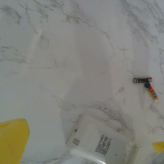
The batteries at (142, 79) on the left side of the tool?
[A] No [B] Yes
[A]
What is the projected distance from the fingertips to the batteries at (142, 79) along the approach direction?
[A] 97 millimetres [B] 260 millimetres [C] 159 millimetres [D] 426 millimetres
[C]
